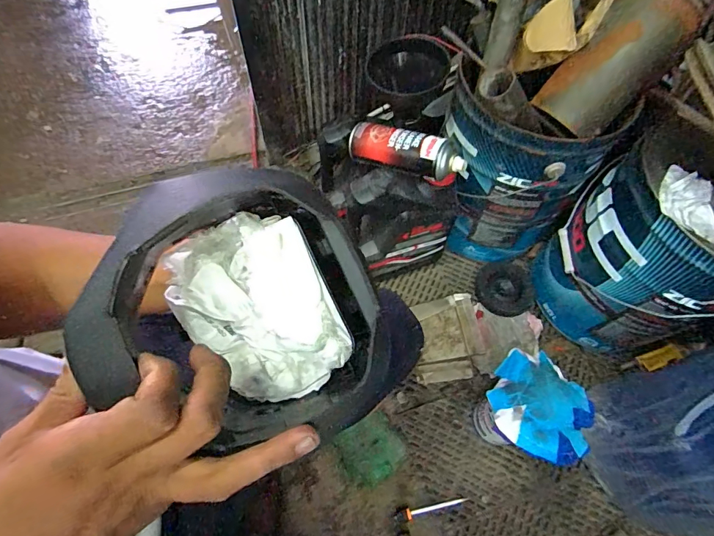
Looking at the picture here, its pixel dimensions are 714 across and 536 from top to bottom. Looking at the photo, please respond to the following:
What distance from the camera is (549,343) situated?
0.862 metres

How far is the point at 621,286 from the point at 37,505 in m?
0.734

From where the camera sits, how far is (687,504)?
0.559m

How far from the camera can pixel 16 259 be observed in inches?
13.42

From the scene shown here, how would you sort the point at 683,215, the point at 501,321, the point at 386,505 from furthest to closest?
1. the point at 501,321
2. the point at 386,505
3. the point at 683,215

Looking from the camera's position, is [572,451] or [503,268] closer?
[572,451]

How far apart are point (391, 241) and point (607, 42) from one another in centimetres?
44.6

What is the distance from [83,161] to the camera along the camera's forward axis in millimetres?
1108

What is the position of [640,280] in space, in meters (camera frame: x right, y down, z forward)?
(0.423, 0.019, 0.625)

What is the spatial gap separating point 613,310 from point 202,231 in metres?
0.690

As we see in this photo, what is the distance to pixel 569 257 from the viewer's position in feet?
2.459

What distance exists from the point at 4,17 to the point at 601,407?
200.2 cm

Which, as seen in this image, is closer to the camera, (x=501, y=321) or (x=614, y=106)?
(x=614, y=106)

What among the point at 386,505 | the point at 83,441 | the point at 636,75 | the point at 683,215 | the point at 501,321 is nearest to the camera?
the point at 83,441

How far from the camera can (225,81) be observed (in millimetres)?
1238

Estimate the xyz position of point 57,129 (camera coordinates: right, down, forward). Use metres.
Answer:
(-0.815, -0.377, 1.142)

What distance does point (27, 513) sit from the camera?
0.628 feet

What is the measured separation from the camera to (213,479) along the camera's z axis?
0.215 metres

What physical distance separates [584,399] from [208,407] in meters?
0.583

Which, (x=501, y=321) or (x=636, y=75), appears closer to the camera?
(x=636, y=75)

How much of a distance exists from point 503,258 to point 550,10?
469 millimetres

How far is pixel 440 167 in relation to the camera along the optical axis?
632mm

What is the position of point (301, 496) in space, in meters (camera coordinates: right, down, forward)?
(-0.099, 0.404, 0.742)
